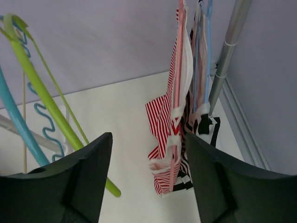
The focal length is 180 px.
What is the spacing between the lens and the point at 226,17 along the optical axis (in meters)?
0.56

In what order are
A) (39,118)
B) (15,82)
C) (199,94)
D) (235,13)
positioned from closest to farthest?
(199,94) < (235,13) < (15,82) < (39,118)

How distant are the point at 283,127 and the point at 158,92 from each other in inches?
16.03

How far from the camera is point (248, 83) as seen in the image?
1.893ft

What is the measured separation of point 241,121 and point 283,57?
0.27 meters

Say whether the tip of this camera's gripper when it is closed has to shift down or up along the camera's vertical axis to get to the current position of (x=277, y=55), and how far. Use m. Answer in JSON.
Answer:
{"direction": "up", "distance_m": 0.156}

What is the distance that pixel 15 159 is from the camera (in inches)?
25.68

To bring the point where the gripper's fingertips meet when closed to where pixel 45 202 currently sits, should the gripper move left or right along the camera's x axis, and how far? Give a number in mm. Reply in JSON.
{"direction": "left", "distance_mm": 32}

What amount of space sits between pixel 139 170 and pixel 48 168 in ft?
1.72

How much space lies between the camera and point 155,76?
0.73 metres

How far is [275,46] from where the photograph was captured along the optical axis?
1.387 feet

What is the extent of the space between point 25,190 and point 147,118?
1.992 feet

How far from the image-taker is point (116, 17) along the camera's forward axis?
19.43 inches

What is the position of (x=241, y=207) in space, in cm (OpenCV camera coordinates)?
(3.1, 3.3, 6.2)

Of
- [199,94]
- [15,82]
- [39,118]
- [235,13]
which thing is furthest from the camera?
[39,118]

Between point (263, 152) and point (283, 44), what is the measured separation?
1.076 ft

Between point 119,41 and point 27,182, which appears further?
point 119,41

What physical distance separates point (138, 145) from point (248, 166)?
0.55 m

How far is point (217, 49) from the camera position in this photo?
0.68m

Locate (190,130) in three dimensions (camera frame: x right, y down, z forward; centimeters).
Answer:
(5.5, 2.3, 25.3)

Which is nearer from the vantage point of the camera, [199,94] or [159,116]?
[199,94]

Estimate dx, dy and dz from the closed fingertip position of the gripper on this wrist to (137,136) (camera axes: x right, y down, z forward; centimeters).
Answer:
(-4.2, 6.1, 48.0)

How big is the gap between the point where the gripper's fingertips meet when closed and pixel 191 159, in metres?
0.04

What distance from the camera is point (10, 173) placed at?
0.63 m

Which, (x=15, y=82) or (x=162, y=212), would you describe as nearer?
(x=162, y=212)

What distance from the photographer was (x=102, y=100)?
715 millimetres

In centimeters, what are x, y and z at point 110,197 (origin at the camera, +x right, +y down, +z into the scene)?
(-12.2, 25.6, 55.3)
